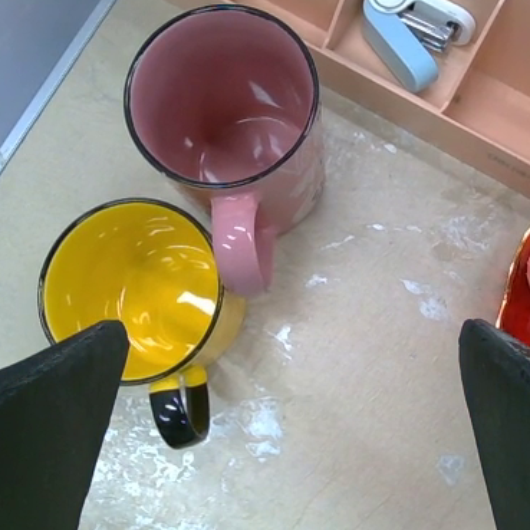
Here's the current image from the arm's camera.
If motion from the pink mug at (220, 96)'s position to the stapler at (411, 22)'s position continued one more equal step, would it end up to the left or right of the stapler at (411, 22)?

right

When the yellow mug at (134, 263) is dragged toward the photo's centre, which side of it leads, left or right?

right

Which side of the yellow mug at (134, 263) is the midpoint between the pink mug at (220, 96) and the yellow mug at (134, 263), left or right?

right

